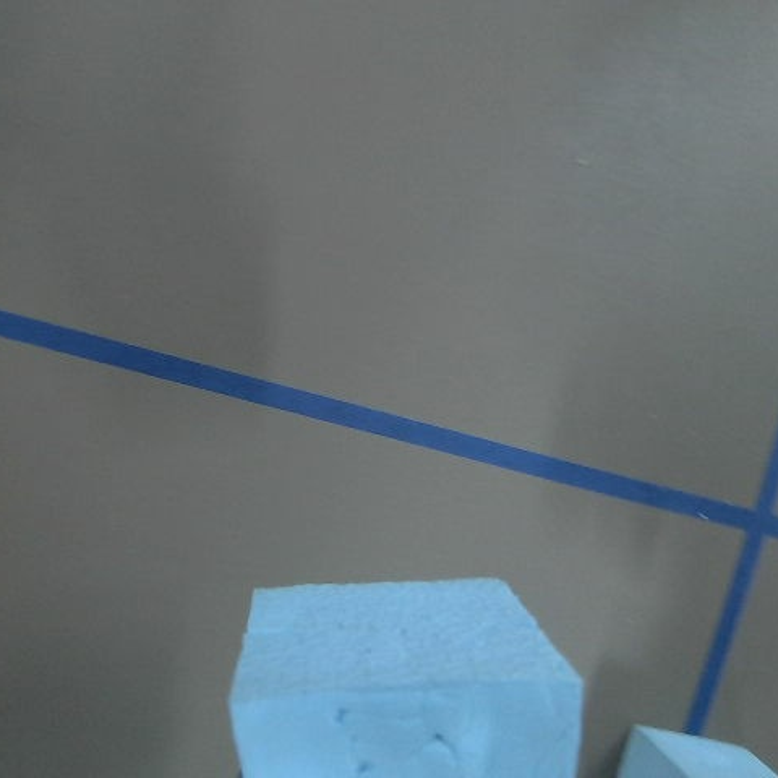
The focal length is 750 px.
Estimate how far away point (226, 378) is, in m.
0.307
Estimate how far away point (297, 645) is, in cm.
11.0
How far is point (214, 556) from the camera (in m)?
0.312
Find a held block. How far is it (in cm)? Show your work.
Position in the image: (404, 681)
Opposite edges: (234, 678), (581, 678)
Size in the image = 581 - 234 = 347 px
Actual size: about 4.5 cm
Depth = focal length * actual size / size in the image = 750 * 4.5 / 347 = 9.7 cm
